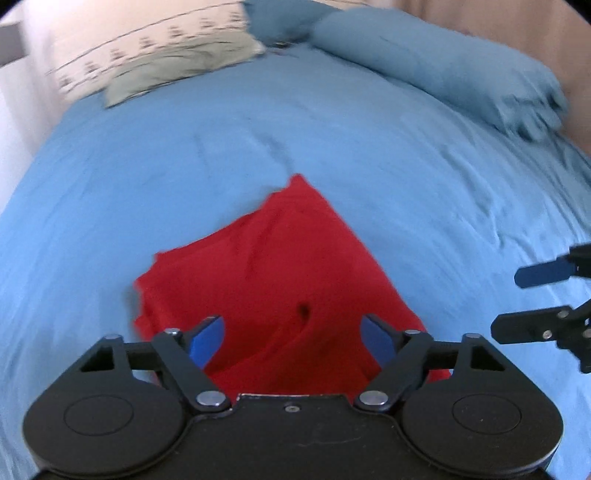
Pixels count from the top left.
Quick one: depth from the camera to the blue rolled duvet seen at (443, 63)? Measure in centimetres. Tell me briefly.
Somewhere near 46.0 centimeters.
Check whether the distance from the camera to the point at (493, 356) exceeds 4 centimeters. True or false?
True
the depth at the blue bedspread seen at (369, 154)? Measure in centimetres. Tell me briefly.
About 39.2 centimeters.
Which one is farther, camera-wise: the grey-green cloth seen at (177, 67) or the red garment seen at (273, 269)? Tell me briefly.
the grey-green cloth
